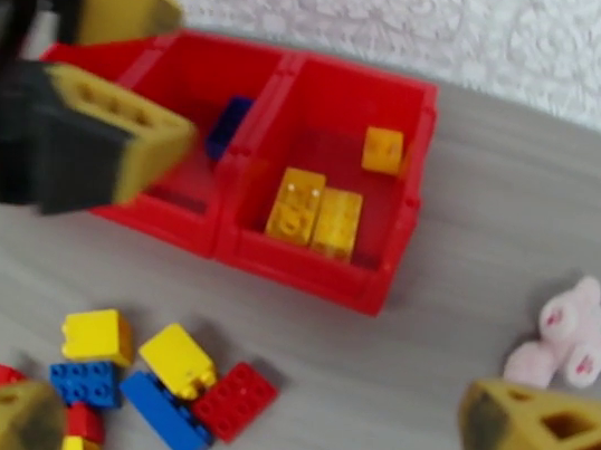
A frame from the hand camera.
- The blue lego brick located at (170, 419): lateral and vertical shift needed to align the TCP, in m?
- Left by 0.060 meters / down by 0.156 meters.
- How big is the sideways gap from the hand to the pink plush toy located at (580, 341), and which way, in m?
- Right by 0.214 meters.
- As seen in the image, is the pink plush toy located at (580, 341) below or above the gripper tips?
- Above.
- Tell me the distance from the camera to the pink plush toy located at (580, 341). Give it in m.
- About 0.250 meters.
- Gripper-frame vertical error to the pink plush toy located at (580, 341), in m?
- Down by 0.127 meters.
